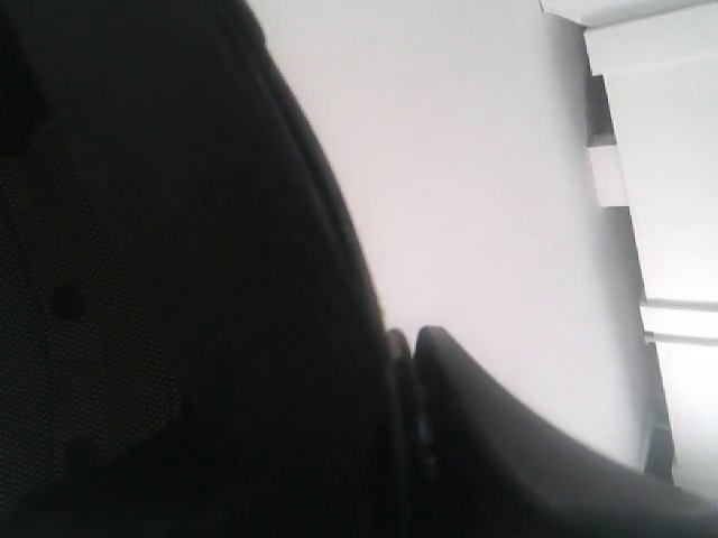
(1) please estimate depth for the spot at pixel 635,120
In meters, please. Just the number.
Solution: 2.31
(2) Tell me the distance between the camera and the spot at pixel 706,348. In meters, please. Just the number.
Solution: 2.76
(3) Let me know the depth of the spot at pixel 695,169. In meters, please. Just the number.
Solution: 2.29
